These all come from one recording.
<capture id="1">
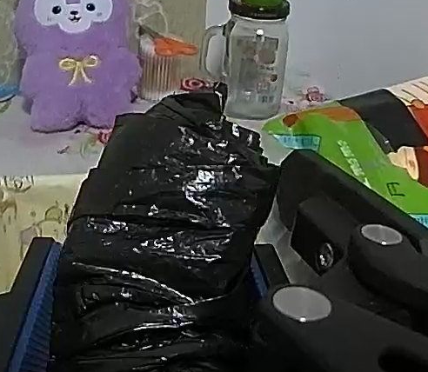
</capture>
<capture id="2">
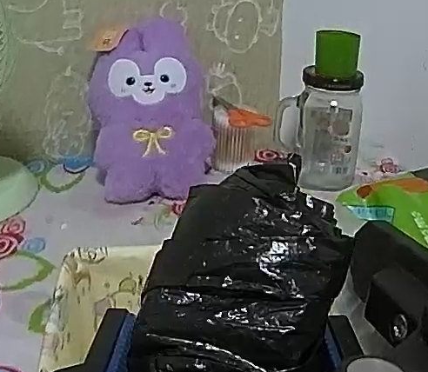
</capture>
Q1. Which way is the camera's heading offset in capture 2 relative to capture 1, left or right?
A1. left

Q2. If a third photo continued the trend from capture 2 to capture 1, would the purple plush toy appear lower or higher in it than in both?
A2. higher

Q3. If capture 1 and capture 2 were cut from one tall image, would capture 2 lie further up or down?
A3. up

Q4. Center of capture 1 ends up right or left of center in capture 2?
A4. right

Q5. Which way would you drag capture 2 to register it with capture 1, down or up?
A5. up

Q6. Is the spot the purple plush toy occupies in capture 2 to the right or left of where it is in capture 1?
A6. right

